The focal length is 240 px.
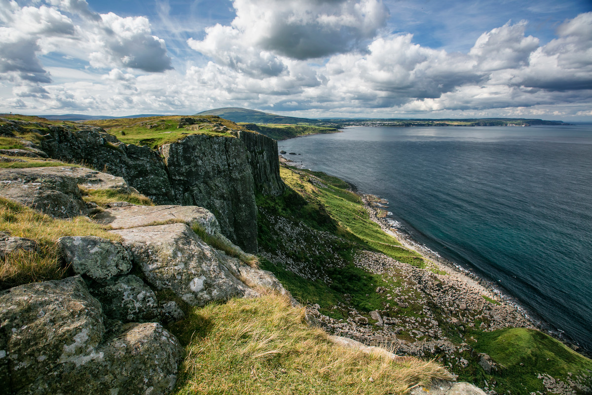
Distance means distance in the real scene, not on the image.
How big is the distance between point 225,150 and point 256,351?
2770cm

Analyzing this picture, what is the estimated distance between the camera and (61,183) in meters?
10.3

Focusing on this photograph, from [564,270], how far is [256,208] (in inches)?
2410

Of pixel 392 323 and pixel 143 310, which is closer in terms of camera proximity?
pixel 143 310

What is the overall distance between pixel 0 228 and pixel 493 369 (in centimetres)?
3743

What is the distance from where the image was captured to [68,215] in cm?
931

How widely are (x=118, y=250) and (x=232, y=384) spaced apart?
4.56 m

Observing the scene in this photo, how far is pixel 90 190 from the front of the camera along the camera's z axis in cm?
1250

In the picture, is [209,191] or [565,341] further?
[565,341]

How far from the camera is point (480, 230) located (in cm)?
6297

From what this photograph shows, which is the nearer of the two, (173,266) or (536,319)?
(173,266)

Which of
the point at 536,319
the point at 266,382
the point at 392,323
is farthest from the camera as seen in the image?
the point at 536,319

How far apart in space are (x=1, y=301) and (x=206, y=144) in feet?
85.1

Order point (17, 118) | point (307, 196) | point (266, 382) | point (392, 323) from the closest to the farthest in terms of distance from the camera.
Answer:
1. point (266, 382)
2. point (17, 118)
3. point (392, 323)
4. point (307, 196)

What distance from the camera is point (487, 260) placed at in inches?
2052

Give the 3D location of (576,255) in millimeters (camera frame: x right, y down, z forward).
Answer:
(59582, 12210, 51469)

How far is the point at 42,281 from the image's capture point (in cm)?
489

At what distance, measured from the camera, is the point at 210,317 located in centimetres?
676

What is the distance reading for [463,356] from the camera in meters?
25.5

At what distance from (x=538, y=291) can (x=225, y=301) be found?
6027 cm

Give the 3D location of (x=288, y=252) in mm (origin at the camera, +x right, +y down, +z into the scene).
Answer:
(-1229, 8761, 38938)

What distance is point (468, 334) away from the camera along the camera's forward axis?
31.4 m

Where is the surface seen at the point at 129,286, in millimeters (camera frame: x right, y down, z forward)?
(-4350, 2333, 6348)
